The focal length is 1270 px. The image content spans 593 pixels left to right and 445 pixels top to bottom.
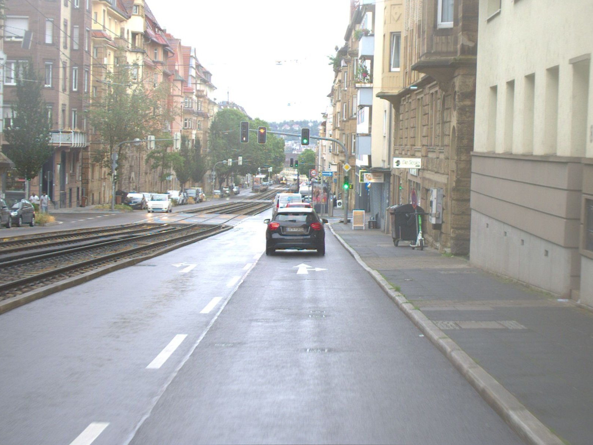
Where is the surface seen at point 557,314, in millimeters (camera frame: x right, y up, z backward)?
(3468, -1215, -16889)

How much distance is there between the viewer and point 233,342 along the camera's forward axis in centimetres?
1419

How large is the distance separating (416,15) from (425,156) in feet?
32.3

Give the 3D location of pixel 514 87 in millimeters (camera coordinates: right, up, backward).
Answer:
(4370, 2685, -25477)

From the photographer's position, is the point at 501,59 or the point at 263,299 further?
the point at 501,59

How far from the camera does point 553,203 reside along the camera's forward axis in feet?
67.2

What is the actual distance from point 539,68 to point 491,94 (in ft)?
21.3

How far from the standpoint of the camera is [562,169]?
19913mm

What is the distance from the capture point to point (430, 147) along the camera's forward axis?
47109 mm

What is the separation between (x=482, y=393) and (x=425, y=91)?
132 ft

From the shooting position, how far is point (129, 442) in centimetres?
825

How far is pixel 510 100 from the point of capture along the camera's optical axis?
85.9ft

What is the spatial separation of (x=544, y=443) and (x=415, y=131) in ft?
158

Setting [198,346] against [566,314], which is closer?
[198,346]

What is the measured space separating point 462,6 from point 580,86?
57.1ft

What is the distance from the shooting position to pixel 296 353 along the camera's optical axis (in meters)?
13.1

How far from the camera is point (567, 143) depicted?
20629 mm

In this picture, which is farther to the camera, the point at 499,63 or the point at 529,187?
the point at 499,63

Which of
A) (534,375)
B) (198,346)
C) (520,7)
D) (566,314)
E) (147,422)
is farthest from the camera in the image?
(520,7)

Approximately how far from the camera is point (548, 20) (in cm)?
2175

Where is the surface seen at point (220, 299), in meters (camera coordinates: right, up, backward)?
(-1.20, -1.22, -20.16)

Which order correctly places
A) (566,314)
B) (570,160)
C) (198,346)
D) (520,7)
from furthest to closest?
(520,7)
(570,160)
(566,314)
(198,346)

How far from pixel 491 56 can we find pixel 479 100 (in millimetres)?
5052
